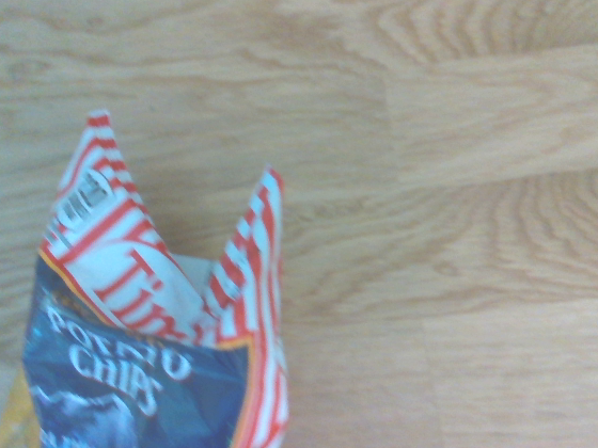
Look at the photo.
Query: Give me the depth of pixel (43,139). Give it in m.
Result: Pixel (43,139) sits about 0.264 m away.
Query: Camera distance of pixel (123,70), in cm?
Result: Pixel (123,70) sits about 26.6 cm away.
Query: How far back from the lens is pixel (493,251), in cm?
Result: The depth is 25.9 cm.
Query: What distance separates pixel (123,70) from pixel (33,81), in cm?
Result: Estimated: 3.6 cm.
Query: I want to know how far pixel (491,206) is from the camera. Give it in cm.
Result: It's roughly 26.0 cm from the lens.
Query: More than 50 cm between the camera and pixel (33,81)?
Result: No
